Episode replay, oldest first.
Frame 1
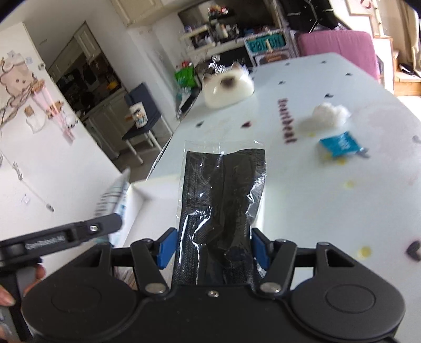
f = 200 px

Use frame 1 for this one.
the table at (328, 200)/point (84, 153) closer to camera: The table at (328, 200)
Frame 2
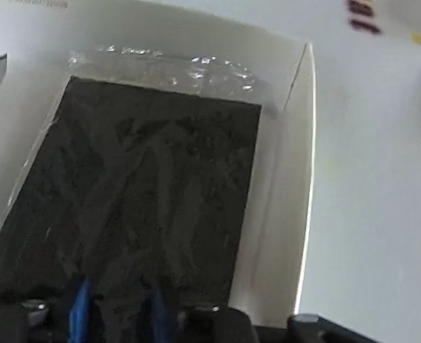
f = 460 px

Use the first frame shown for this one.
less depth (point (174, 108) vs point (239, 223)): Point (239, 223)
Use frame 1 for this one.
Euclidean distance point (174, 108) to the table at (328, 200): 84.9 in
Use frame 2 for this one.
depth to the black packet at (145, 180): 7.6 in
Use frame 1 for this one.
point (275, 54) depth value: 56.8 in
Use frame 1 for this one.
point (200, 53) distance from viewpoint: 65.5 in
